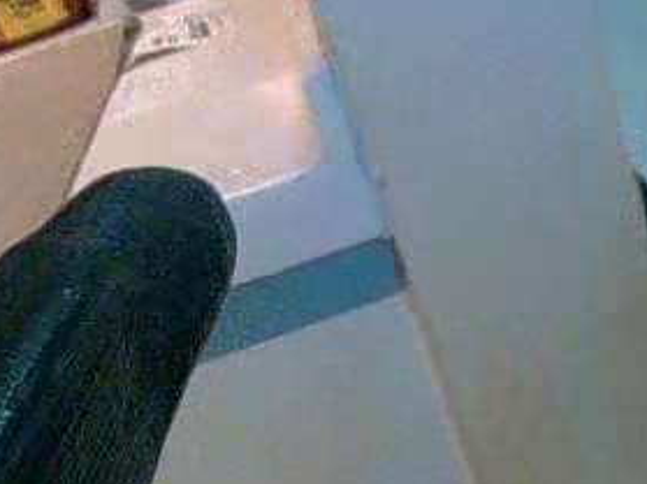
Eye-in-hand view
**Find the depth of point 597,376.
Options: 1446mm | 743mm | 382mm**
382mm

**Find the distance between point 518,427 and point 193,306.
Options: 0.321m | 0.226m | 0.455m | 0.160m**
0.321m

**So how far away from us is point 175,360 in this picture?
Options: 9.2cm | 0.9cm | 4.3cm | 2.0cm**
9.2cm

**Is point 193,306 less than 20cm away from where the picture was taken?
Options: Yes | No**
Yes

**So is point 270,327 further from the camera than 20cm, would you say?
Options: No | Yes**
Yes

